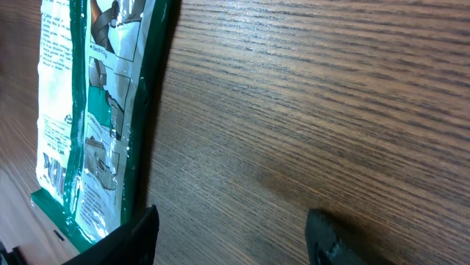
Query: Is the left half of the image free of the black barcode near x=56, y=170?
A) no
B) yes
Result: A
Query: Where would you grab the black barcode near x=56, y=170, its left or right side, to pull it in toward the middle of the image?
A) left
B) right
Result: B
